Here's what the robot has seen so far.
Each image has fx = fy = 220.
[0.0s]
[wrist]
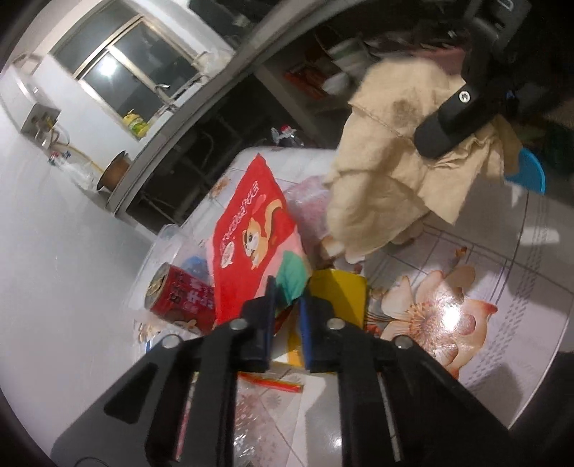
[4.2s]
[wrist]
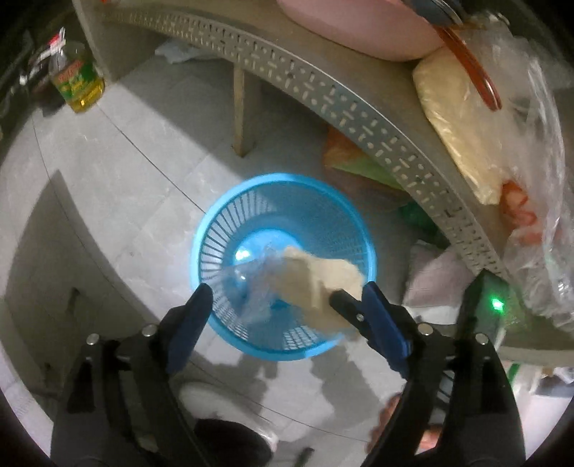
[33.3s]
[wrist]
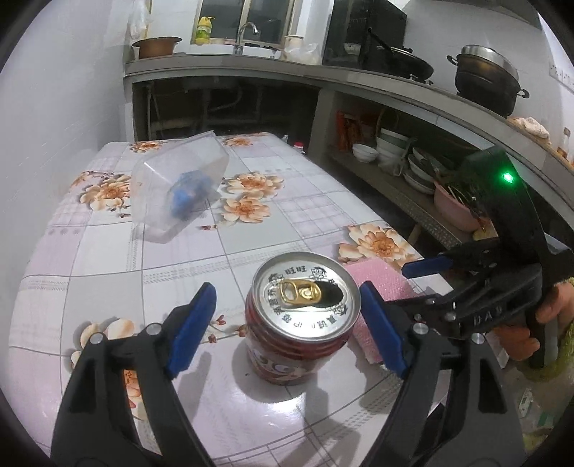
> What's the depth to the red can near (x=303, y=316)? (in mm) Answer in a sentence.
It's about 98 millimeters away.
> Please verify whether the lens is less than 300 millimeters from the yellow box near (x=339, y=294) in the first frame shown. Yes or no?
Yes.
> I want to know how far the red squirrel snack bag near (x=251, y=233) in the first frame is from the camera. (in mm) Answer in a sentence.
It's roughly 194 millimeters from the lens.
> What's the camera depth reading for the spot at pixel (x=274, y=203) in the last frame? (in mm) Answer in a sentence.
I'd estimate 341 millimeters.
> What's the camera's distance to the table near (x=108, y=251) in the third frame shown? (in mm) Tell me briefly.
198 millimeters.
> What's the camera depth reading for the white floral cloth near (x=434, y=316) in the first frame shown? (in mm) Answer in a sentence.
It's about 110 millimeters away.
